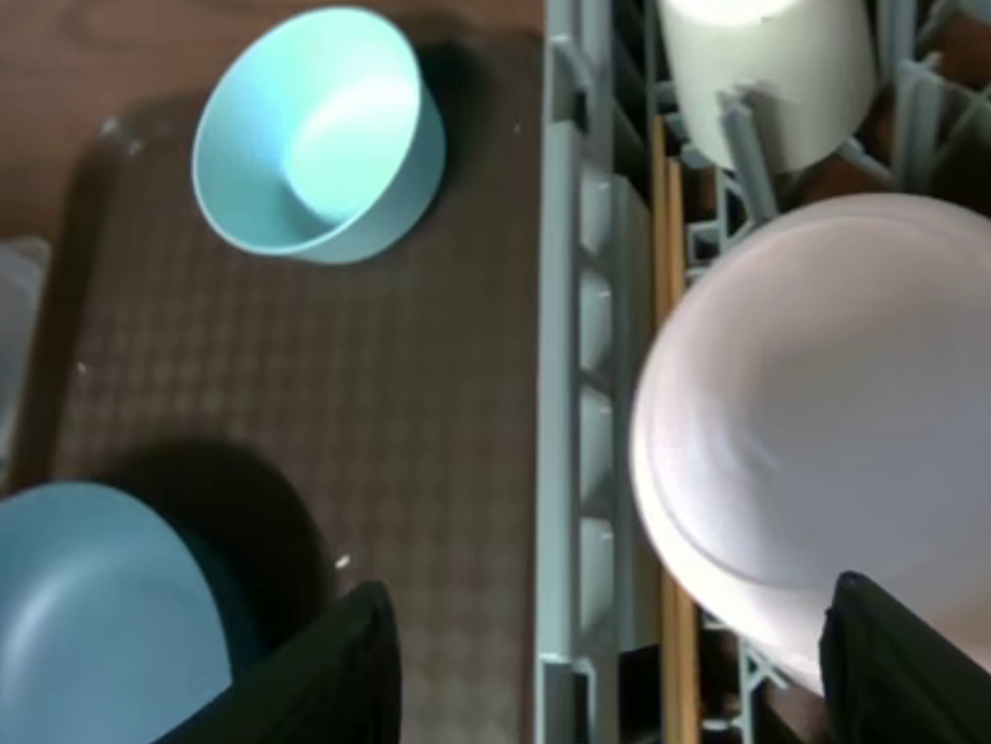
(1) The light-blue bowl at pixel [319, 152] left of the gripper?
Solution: Yes
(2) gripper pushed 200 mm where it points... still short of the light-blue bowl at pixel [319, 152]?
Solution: Yes
